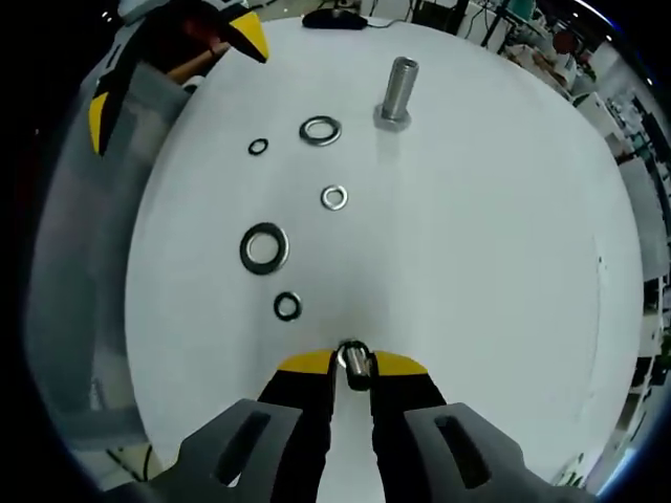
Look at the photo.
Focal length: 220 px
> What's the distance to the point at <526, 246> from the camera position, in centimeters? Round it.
15 cm
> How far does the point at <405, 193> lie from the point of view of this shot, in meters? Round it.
0.16 m
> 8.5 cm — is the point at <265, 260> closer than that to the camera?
no
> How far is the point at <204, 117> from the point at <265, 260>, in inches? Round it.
7 in
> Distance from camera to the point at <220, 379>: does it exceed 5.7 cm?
yes
